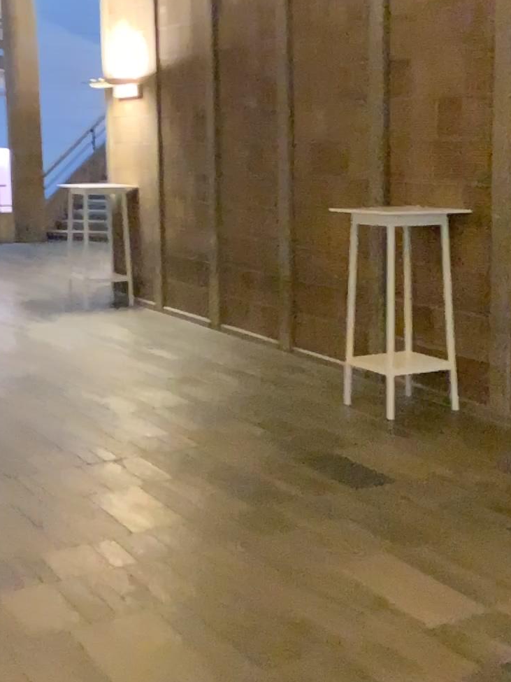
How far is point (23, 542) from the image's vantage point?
4.38m

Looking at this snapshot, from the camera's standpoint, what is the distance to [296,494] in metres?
4.86

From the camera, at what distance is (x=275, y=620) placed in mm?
3644

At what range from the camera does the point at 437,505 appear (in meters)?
4.72
